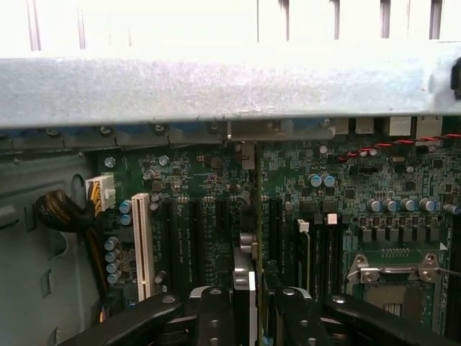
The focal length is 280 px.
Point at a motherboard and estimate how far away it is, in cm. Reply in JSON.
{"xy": [359, 226], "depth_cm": 22.0}
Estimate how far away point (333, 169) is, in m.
0.215
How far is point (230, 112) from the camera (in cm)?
6.5
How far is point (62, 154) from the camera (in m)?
0.185
